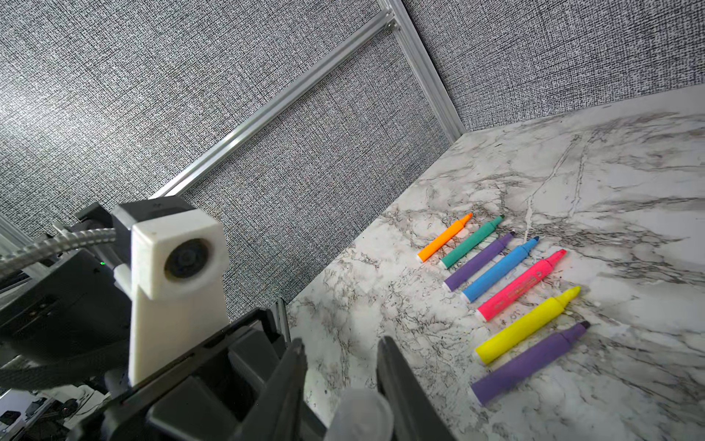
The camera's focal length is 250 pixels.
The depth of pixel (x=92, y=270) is 15.4 centimeters.
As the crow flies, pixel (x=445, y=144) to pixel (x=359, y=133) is 30.9 centimeters.
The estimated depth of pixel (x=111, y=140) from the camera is 55.1 centimeters.
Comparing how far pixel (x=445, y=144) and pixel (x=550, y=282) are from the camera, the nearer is pixel (x=550, y=282).
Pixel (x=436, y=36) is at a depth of 68.3 centimeters.
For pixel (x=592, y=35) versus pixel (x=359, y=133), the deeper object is pixel (x=359, y=133).
